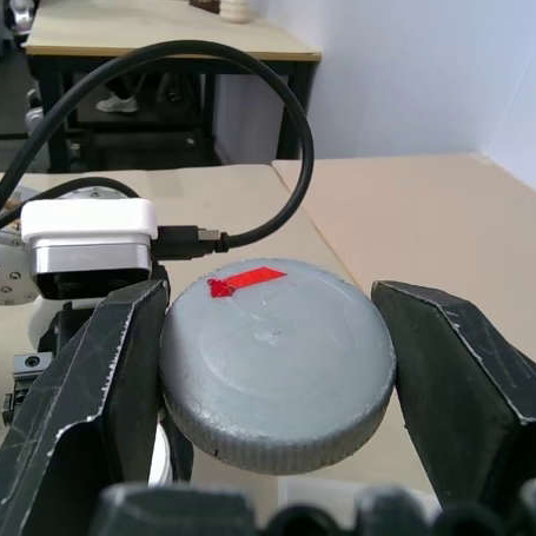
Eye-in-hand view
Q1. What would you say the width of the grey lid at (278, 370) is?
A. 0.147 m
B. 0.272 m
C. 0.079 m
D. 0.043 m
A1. D

